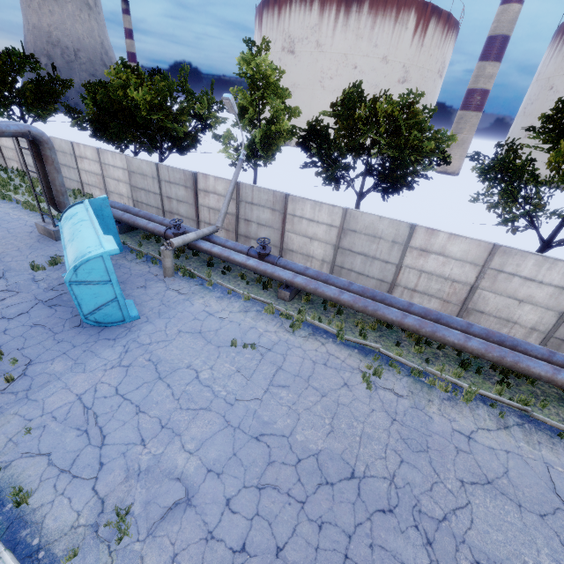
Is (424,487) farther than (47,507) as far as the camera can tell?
Yes

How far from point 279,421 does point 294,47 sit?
272 feet

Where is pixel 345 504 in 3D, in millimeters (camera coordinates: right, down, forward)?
(1355, 4719, 5980)

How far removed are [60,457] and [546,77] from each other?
9685 cm

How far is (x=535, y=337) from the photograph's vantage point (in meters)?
10.9

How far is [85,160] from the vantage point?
20.1 m

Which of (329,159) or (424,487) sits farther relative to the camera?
(329,159)

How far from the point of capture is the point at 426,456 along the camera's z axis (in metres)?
7.07

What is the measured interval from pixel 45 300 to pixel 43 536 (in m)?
8.04

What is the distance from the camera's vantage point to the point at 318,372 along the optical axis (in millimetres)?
9031

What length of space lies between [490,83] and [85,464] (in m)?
73.2

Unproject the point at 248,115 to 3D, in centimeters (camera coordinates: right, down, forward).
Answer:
(-210, -1062, 1794)

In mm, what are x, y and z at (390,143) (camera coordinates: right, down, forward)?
(5418, -6910, 14039)

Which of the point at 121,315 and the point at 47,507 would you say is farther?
the point at 121,315

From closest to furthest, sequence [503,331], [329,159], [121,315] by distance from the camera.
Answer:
[121,315], [503,331], [329,159]

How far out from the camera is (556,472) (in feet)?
23.0

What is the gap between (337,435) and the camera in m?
7.27

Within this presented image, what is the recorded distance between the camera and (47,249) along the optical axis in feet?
45.6

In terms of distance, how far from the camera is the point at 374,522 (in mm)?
5766

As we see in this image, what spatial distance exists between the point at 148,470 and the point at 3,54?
36.9 metres

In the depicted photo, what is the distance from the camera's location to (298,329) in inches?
419

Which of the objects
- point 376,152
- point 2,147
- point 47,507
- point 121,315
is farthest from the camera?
point 2,147

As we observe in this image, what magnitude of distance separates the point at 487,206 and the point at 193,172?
14.5 meters
